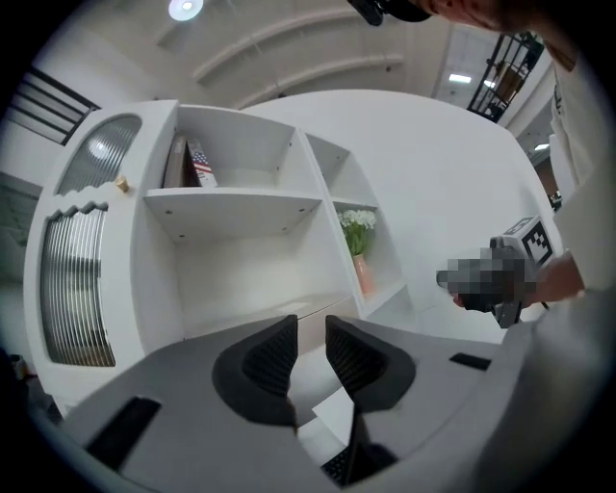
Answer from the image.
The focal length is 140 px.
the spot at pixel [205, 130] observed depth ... 13.0 inches
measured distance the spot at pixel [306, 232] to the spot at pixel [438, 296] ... 27.9 inches
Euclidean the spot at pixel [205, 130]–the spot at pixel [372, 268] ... 31.3 inches
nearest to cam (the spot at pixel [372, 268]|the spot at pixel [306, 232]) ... The spot at pixel [306, 232]
